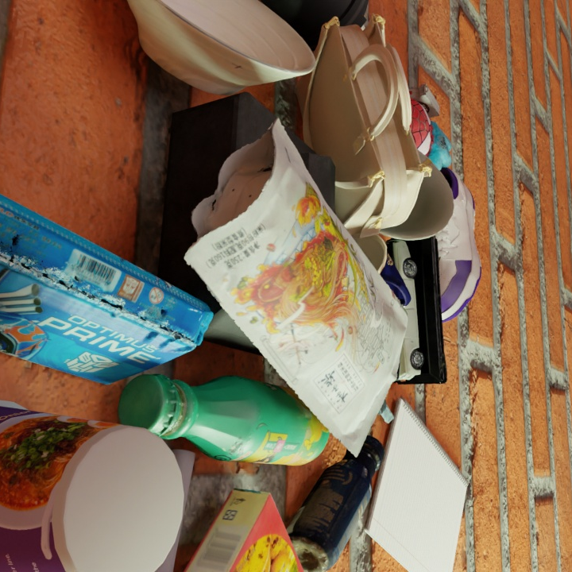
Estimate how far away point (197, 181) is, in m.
0.597
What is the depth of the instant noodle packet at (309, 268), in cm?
57.8
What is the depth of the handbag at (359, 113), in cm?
70.2
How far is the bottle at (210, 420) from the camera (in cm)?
58.5
